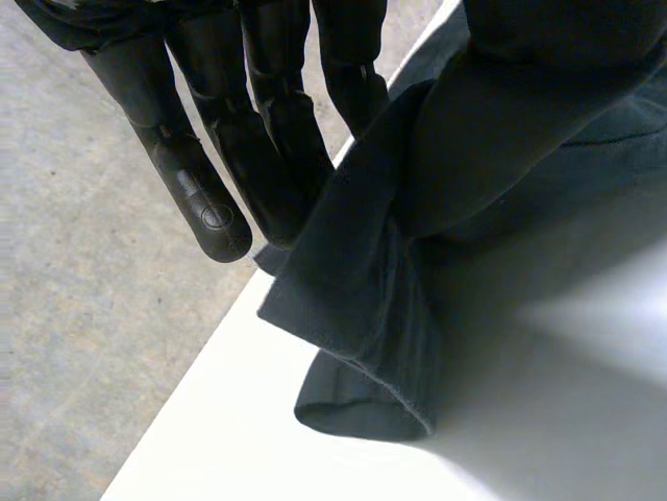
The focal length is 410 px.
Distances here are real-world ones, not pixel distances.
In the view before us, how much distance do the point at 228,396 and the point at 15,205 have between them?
0.403 meters

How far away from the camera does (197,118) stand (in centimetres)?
63.5

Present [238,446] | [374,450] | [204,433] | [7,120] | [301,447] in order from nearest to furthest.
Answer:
[374,450] → [301,447] → [238,446] → [204,433] → [7,120]

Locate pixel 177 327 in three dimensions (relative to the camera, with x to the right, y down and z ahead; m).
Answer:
(-0.247, 0.115, 0.644)

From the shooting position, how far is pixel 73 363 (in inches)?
23.16

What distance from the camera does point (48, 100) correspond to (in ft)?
1.835

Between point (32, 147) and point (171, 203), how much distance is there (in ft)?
0.624

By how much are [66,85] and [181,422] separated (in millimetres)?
487

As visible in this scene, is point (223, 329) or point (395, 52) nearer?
point (223, 329)

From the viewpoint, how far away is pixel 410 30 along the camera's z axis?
78.3 centimetres

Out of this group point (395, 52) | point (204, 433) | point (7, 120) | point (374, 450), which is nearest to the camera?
point (374, 450)

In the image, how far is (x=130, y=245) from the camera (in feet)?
2.004

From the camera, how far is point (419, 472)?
7.70 inches

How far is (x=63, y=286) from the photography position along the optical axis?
1.895 ft

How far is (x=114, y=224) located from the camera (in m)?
0.599

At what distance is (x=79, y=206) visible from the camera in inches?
22.85

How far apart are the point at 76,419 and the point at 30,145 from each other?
0.393 metres

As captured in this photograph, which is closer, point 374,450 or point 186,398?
point 374,450

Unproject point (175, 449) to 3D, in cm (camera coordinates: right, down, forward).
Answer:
(-18.5, 22.7, 47.2)

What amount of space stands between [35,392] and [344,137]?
622mm

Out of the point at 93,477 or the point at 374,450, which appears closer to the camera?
the point at 374,450

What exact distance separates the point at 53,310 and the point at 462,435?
23.51 inches

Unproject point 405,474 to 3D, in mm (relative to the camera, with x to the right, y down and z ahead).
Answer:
(35, 109, 201)
